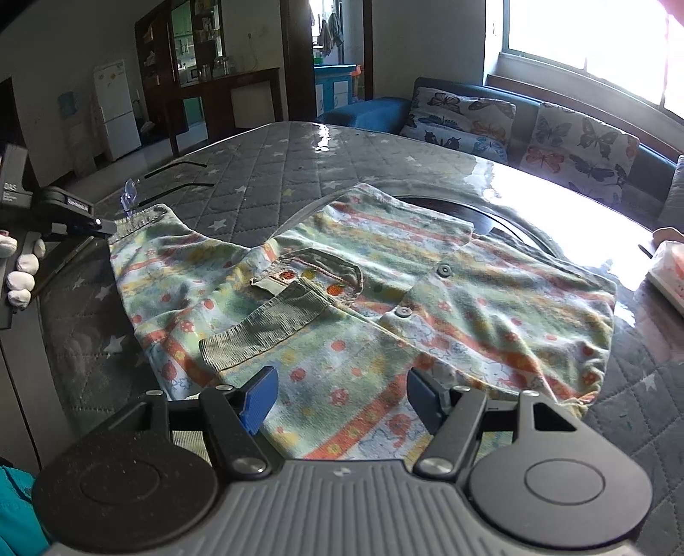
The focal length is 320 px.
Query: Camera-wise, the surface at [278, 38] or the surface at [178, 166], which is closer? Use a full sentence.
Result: When the surface at [278, 38] and the surface at [178, 166] are compared by distance to the camera, the closer is the surface at [178, 166].
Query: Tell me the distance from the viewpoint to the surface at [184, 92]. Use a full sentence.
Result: Looking through the camera, the surface at [184, 92] is about 7.3 feet away.
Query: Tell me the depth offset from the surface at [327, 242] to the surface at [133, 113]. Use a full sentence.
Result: The surface at [133, 113] is farther from the camera than the surface at [327, 242] by 9.5 feet.
